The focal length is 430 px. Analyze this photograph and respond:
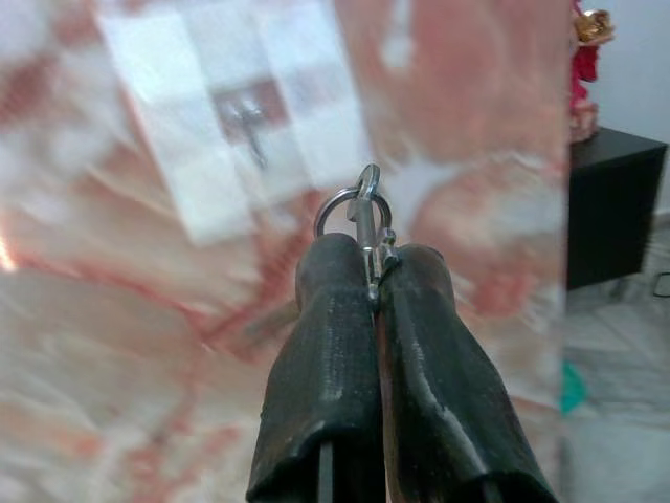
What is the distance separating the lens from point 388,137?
201 mm

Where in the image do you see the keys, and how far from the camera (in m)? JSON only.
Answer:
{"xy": [360, 215], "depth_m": 0.128}

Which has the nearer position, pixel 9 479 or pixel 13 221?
pixel 13 221

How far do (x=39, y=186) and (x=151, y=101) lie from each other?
65mm

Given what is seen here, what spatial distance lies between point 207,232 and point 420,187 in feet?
0.356

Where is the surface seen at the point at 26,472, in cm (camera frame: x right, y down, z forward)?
(-19.2, 13.2, 25.4)

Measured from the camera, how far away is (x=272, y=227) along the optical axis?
21.2 cm

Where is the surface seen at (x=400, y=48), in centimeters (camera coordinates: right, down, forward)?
(2.5, -9.0, 18.5)

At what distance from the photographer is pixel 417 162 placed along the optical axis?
8.22 inches

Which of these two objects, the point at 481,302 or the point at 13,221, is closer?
the point at 13,221

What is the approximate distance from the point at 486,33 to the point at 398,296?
16.5 cm

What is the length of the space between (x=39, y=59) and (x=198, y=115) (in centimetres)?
6.3

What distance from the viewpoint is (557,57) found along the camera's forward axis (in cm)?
20.0

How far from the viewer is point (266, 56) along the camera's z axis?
0.177 meters

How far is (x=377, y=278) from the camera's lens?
0.090 meters

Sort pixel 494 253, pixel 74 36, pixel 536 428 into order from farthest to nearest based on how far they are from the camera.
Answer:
1. pixel 536 428
2. pixel 494 253
3. pixel 74 36

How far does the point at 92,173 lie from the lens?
188 millimetres

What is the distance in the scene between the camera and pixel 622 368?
40.93 inches
